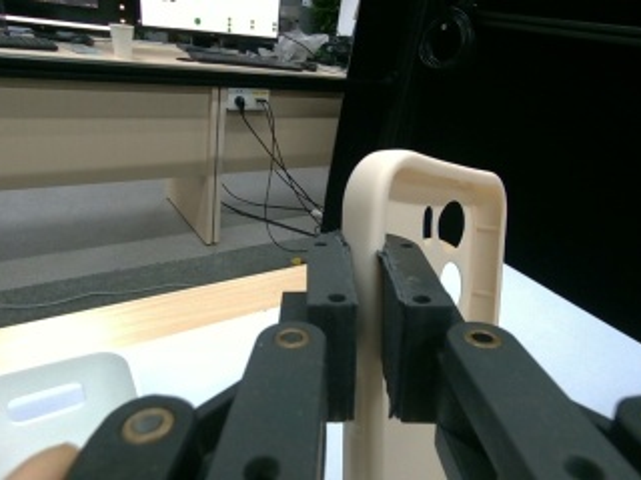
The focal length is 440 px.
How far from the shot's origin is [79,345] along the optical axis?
42.9 cm

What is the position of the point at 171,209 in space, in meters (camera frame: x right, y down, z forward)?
(-0.717, -0.150, 2.096)

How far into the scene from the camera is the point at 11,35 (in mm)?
1375

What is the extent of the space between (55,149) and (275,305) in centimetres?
121.5

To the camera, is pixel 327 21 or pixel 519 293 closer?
pixel 519 293

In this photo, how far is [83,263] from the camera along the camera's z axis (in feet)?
5.290

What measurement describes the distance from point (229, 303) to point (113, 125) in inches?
45.96

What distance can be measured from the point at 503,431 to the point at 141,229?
2.011 metres

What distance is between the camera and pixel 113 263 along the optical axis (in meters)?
1.639

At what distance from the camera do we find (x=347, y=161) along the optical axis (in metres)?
1.536

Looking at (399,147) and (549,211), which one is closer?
(549,211)

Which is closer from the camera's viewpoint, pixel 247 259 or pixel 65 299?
pixel 65 299

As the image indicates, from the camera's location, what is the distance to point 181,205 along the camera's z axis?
2.018m

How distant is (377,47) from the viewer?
1343 mm

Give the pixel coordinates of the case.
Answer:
(461, 227)

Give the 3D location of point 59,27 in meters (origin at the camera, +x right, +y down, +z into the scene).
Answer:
(-0.907, -0.741, 1.503)

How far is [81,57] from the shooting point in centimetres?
122.3
